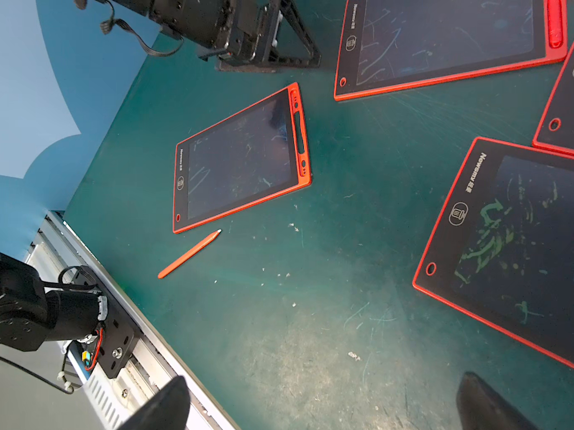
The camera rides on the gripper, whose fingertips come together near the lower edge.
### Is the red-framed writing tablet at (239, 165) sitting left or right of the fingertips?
Left.

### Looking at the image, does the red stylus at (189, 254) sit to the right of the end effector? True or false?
False.

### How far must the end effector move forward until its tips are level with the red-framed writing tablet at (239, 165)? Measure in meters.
About 0.327 meters.

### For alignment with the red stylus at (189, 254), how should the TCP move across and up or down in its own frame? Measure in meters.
Left by 0.181 meters, down by 0.104 meters.

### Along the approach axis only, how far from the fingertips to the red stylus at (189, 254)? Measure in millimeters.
About 272 millimeters.

